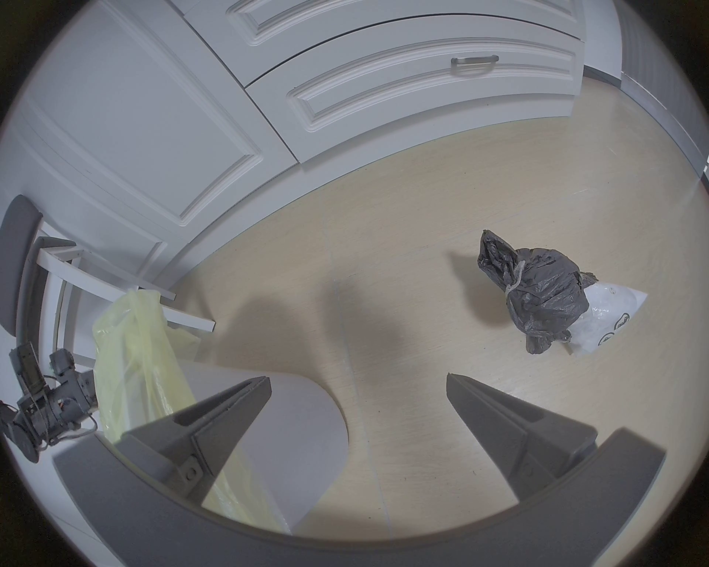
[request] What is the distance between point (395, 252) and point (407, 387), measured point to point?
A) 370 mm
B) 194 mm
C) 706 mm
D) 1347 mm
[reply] B) 194 mm
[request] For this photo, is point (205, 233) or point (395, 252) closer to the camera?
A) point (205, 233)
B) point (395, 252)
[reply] B) point (395, 252)
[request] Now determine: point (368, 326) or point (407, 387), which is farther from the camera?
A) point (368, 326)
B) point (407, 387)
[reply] A) point (368, 326)
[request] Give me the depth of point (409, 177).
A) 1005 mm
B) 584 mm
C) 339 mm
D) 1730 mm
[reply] C) 339 mm
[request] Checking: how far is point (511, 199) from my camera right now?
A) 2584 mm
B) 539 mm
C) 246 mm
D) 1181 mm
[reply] C) 246 mm
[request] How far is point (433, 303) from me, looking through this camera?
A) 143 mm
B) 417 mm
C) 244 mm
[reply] C) 244 mm
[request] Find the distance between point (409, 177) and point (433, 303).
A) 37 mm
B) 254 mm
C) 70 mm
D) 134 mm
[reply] B) 254 mm
